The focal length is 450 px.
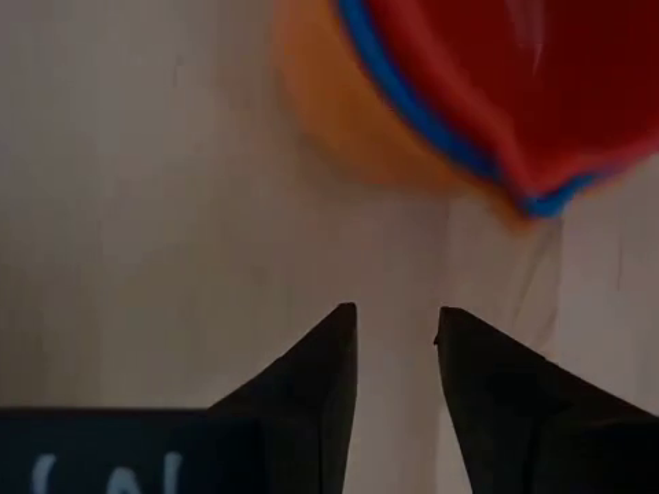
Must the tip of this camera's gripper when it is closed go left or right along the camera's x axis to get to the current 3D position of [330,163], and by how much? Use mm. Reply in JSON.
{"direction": "left", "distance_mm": 18}

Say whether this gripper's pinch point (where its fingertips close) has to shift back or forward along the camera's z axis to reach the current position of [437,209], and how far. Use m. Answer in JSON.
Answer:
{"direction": "forward", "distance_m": 0.024}

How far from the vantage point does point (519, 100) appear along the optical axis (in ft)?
0.437

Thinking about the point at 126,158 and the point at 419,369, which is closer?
the point at 126,158

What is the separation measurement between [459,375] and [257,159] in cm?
7.1

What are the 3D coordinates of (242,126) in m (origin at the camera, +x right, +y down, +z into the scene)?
(-0.022, -0.030, 0.113)

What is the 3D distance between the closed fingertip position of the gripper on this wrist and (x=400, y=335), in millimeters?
24

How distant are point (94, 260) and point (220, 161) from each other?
0.037m

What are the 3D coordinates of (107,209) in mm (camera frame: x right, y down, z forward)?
(-51, -9, 106)

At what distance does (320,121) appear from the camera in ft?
0.390

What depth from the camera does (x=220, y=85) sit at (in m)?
0.111

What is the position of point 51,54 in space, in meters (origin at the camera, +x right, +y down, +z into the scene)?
(-0.060, -0.041, 0.100)

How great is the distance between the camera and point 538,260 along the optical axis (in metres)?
0.145

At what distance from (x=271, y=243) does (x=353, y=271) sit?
24mm

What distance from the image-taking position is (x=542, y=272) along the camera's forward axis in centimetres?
14.6

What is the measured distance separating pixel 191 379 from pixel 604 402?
3.65 inches

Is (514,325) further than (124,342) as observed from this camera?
Yes

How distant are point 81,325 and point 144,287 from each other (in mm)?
16

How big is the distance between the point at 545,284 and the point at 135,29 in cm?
14.0

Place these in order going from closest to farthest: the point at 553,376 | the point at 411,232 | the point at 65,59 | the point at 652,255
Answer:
the point at 553,376 → the point at 65,59 → the point at 411,232 → the point at 652,255

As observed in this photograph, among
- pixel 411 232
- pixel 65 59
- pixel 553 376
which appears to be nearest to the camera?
pixel 553 376

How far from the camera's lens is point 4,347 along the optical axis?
10.2cm

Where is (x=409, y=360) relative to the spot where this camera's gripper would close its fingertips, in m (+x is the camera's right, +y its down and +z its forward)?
(0.006, 0.014, 0.025)

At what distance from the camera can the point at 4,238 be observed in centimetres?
10.0

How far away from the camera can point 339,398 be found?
7.3 cm

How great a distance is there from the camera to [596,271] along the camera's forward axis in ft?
0.505

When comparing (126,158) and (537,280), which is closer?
(126,158)
